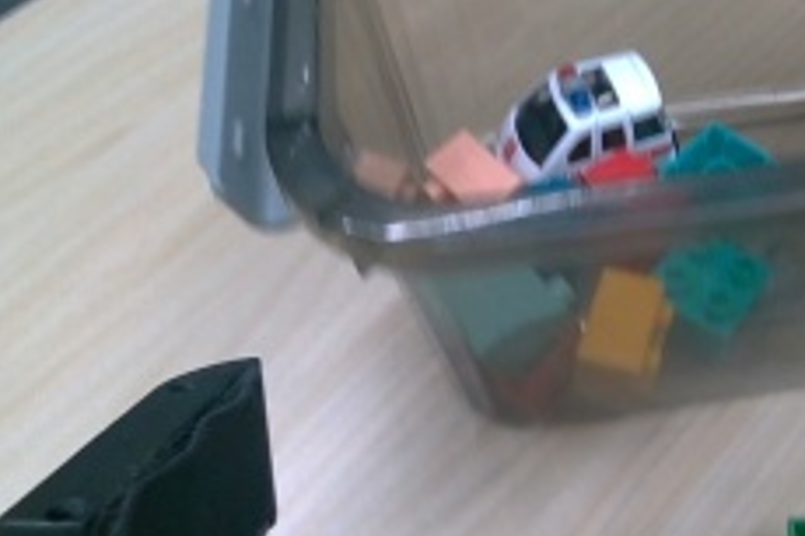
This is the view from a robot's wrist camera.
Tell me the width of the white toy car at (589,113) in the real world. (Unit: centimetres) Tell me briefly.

Side to side, the width of the white toy car at (589,113) is about 3.6 cm.

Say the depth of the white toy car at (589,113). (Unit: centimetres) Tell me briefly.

The estimated depth of the white toy car at (589,113) from the camera is 25.5 cm.

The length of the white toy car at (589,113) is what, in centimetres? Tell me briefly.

Measured along its longest side, the white toy car at (589,113) is about 5.5 cm.

